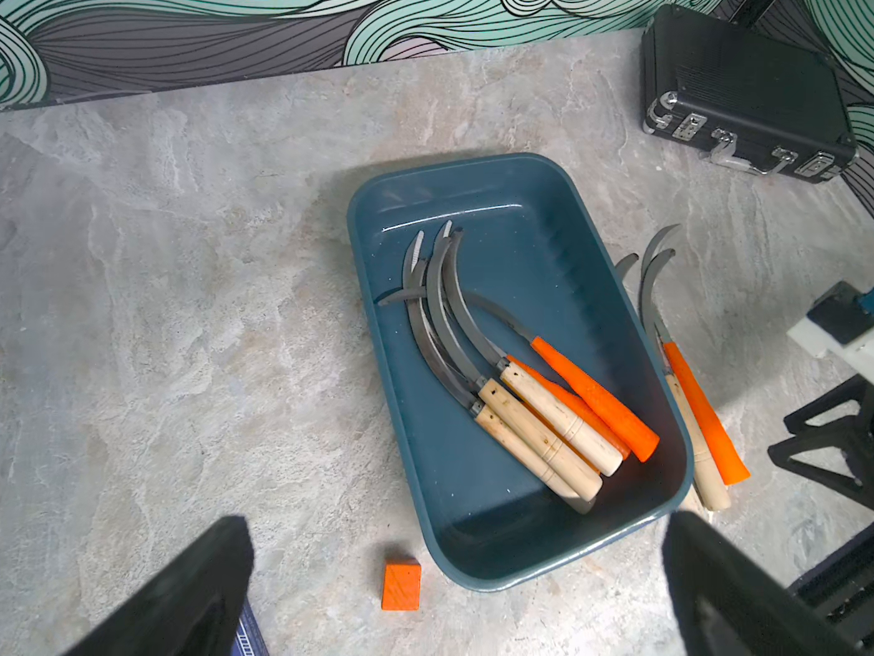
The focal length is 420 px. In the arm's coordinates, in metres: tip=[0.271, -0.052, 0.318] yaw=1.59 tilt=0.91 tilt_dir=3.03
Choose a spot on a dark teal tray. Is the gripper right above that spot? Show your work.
Dark teal tray: at (512, 186)
Where the gripper would land: (399, 499)
Error right in the picture: about 0.112 m
Error up in the picture: about 0.309 m
Picture right, in the arm's axes = (cos(yaw), sin(yaw)) = (cos(1.59), sin(1.59)) = (-0.019, 1.000)
Picture up, in the arm's axes = (-sin(yaw), cos(yaw)) = (-1.000, -0.019)
Move = error right * picture right + error up * picture up = 0.112 * (-0.019, 1.000) + 0.309 * (-1.000, -0.019) = (-0.311, 0.106) m
Goal = tip + move = (0.271, -0.052) + (-0.311, 0.106) = (-0.040, 0.054) m
Length of the move = sqrt((-0.311)^2 + 0.106^2) = 0.329 m
Lined up (within 0.02 m)? 0.329 >= 0.02, so no
